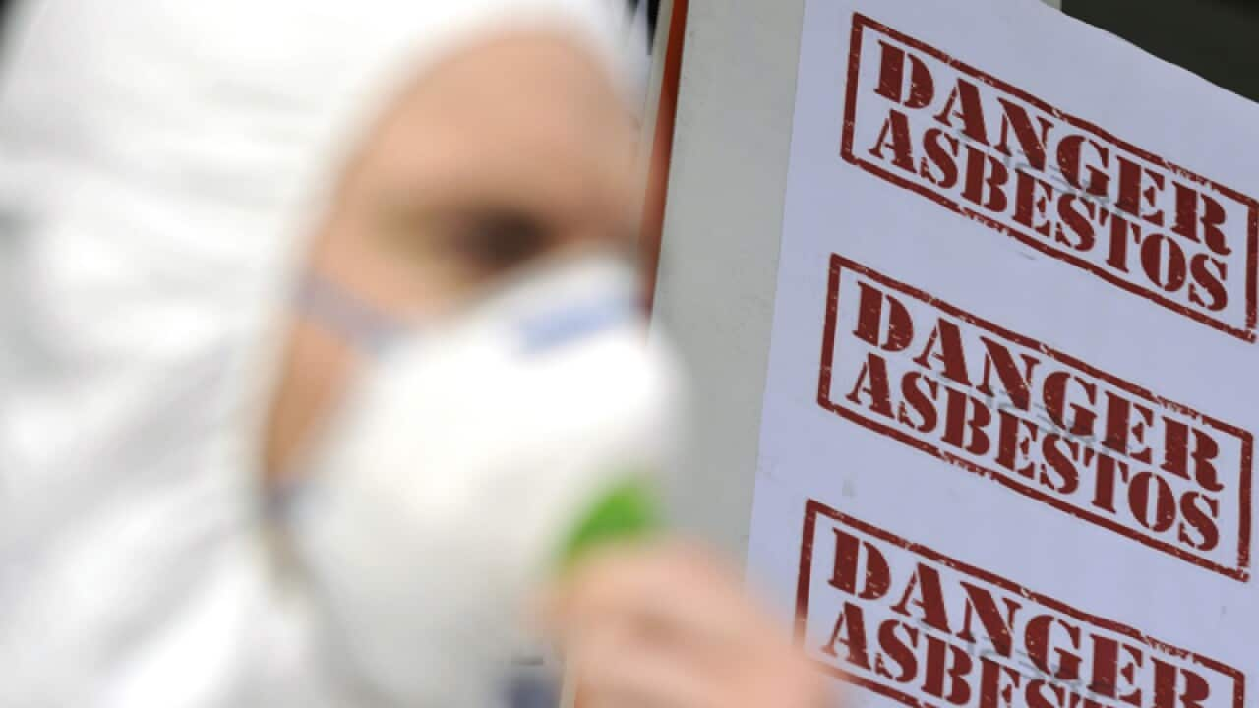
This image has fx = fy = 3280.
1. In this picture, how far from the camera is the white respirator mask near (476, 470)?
roughly 35.5 in
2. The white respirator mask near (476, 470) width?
roughly 5.3 in
